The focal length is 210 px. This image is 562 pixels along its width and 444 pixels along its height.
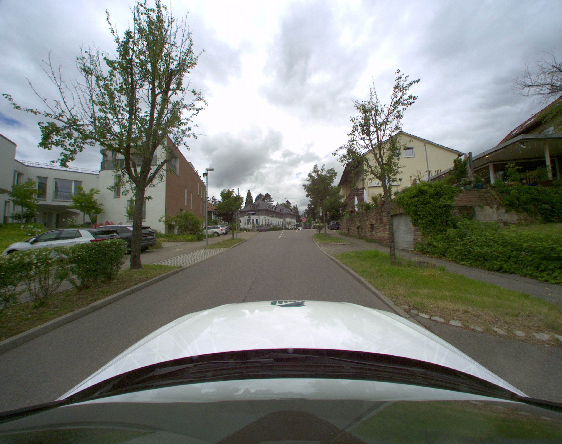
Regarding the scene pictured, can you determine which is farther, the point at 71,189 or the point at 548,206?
the point at 71,189

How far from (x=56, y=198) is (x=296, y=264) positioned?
33.1m

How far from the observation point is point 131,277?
235 inches

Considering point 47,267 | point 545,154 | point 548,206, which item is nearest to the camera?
point 47,267

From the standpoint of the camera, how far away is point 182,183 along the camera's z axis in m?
28.7

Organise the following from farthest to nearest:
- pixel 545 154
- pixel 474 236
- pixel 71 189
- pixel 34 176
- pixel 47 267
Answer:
pixel 71 189 → pixel 34 176 → pixel 545 154 → pixel 474 236 → pixel 47 267

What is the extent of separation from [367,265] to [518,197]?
30.2 feet

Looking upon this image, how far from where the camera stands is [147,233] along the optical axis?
1222cm

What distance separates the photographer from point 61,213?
97.7 feet

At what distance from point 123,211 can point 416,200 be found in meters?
26.8

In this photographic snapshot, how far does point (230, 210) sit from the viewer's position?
58.2ft

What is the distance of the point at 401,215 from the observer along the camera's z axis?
39.6ft

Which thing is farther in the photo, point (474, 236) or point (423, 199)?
point (423, 199)

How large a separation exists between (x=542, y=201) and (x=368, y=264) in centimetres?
986

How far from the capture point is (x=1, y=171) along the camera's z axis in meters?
16.3

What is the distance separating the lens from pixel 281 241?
1742cm

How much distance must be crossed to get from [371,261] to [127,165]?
7937mm

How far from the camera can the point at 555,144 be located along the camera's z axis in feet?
34.8

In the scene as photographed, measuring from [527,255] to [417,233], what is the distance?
16.4ft

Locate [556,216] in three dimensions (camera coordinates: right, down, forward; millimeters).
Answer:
(12010, -199, 9318)

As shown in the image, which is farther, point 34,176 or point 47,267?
point 34,176

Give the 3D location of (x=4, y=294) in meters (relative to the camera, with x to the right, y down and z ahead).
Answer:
(-4.62, 1.19, 3.46)

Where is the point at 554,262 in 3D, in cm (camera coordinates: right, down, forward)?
(617, 94, 481)
